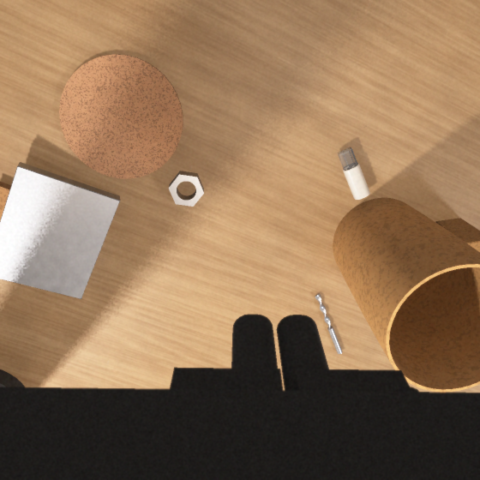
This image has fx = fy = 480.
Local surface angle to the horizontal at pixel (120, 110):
0 degrees
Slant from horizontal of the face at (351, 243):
88 degrees
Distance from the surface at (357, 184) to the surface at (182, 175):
148 millimeters
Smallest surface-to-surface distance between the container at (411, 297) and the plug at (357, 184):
9 millimeters
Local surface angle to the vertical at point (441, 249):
1 degree
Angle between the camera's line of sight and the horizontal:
68 degrees
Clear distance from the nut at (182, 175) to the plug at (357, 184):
117 millimeters
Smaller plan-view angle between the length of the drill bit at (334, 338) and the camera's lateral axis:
68 degrees
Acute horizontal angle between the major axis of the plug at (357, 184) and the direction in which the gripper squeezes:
64 degrees
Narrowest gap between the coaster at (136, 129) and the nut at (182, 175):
13 millimeters
